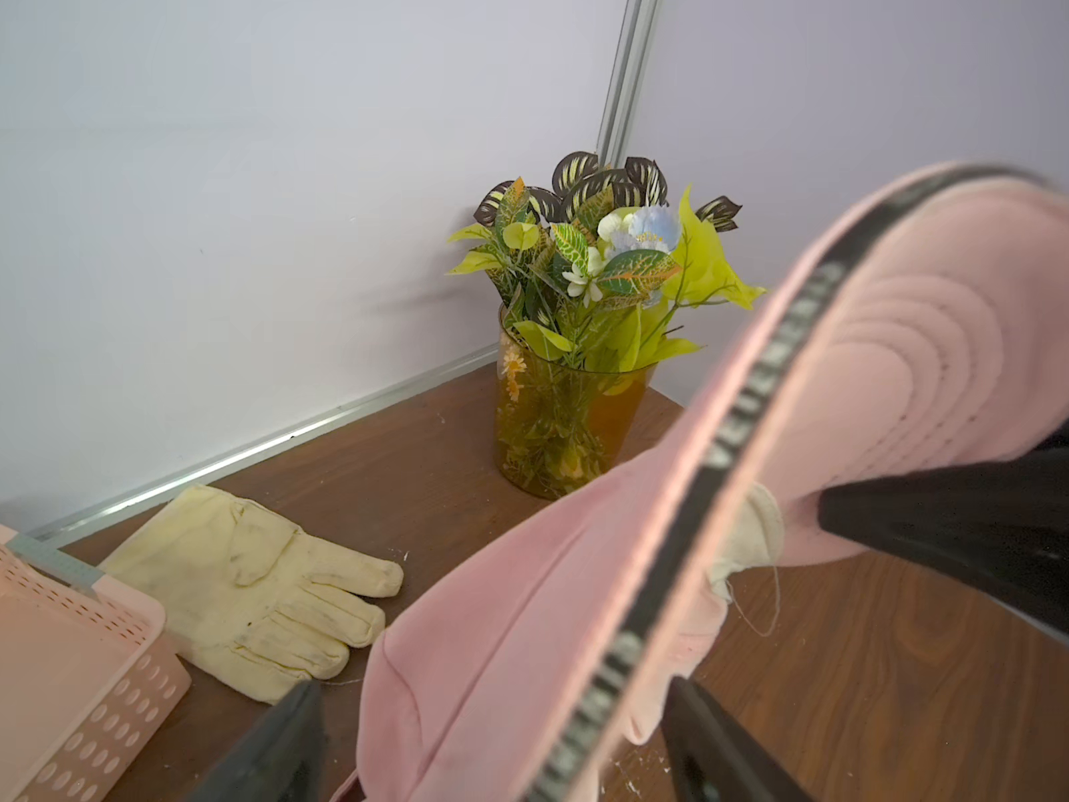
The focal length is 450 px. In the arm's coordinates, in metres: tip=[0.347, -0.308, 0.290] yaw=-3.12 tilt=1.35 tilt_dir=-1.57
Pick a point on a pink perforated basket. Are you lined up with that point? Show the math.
Pink perforated basket: pixel (16, 680)
Where the gripper would land if lowered straight down: below the picture
Gap right in the picture ≈ -0.319 m
Gap up in the picture ≈ 0.104 m
Picture right, in the arm's axes = (cos(yaw), sin(yaw)) = (cos(-3.12), sin(-3.12)) = (-1.000, -0.022)
Picture up, in the arm's axes = (-sin(yaw), cos(yaw)) = (0.022, -1.000)
Move = gap right × picture right + gap up × picture up = -0.319 × (-1.000, -0.022) + 0.104 × (0.022, -1.000) = (0.321, -0.097) m
New position = tip + move = (0.347, -0.308) + (0.321, -0.097) = (0.668, -0.405) m
Distance to move = √(0.321² + (-0.097)²) = 0.335 m
Lined up (within 0.02 m)? 0.335 ≥ 0.02, so no
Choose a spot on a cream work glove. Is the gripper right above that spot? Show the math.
Cream work glove: pixel (256, 586)
Where the gripper would land if lowered straight down: below the picture
Gap right in the picture ≈ -0.173 m
Gap up in the picture ≈ 0.177 m
Picture right, in the arm's axes = (cos(yaw), sin(yaw)) = (cos(-3.12), sin(-3.12)) = (-1.000, -0.022)
Picture up, in the arm's axes = (-sin(yaw), cos(yaw)) = (0.022, -1.000)
Move = gap right × picture right + gap up × picture up = -0.173 × (-1.000, -0.022) + 0.177 × (0.022, -1.000) = (0.177, -0.173) m
New position = tip + move = (0.347, -0.308) + (0.177, -0.173) = (0.524, -0.481) m
Distance to move = √(0.177² + (-0.173)²) = 0.248 m
Lined up (within 0.02 m)? 0.248 ≥ 0.02, so no
